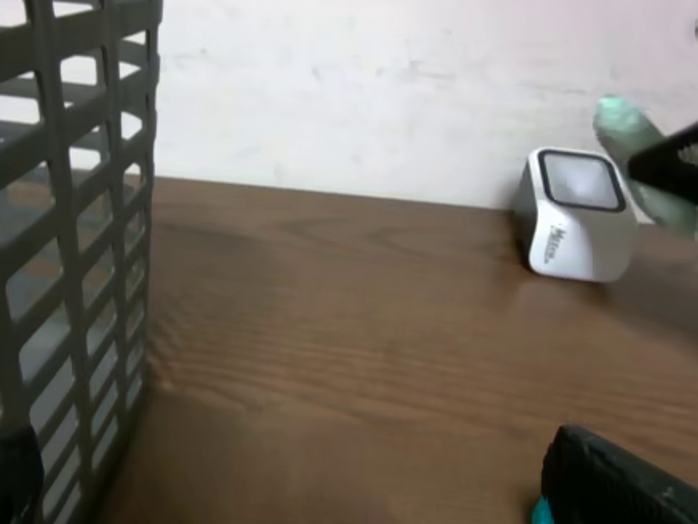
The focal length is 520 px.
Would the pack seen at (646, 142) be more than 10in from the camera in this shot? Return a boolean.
true

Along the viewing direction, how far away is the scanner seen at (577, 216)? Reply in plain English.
18.3in, roughly.

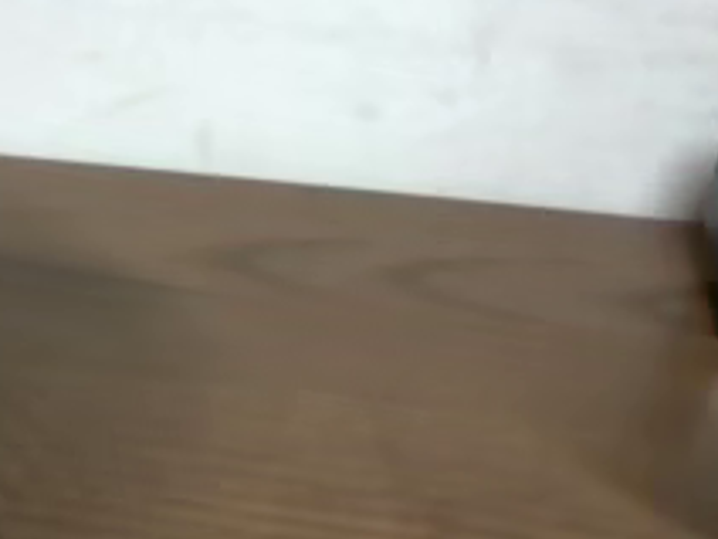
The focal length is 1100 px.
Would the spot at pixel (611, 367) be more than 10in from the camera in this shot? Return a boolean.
true

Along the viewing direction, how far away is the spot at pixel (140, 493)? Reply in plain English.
14.3in, roughly.

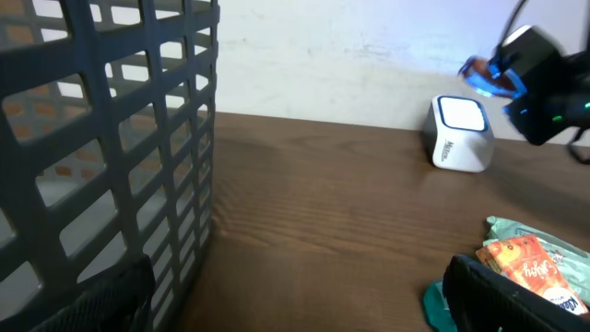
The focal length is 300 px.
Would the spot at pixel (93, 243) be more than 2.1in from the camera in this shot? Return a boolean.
true

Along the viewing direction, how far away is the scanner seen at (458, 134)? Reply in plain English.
17.9in, roughly.

